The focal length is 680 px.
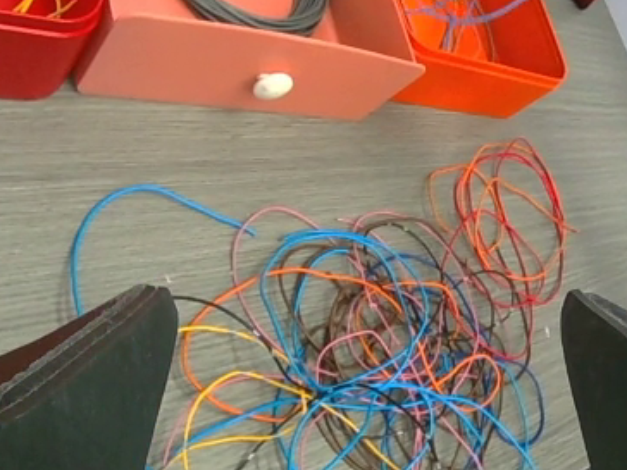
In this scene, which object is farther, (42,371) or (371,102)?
(371,102)

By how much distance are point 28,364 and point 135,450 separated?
3.7cm

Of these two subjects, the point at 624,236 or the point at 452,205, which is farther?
the point at 624,236

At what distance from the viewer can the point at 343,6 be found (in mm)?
449

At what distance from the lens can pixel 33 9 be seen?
0.335 m

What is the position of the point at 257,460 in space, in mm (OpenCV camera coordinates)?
(-25, 104, 318)

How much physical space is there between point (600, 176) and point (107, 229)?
464mm

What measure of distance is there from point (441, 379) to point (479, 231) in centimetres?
13.2

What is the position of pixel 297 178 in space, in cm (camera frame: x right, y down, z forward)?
(-0.9, -3.3, 39.5)

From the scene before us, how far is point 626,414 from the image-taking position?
10.8 cm

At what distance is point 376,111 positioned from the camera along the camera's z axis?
1.501 ft

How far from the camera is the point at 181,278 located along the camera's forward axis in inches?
13.02

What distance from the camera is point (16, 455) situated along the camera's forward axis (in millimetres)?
89

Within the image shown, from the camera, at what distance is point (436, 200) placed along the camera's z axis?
45.9cm

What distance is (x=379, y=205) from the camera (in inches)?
16.74

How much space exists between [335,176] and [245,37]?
11.6 centimetres

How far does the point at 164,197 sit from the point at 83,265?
55 millimetres

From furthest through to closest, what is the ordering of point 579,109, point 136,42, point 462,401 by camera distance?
1. point 579,109
2. point 462,401
3. point 136,42

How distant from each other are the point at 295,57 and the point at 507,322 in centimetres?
23.2

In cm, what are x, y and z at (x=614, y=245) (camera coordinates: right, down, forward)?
(26.7, 0.9, 57.6)

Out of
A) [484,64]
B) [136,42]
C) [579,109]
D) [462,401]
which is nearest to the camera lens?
[136,42]

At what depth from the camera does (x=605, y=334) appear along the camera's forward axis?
0.386 ft

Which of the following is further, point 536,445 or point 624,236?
point 624,236
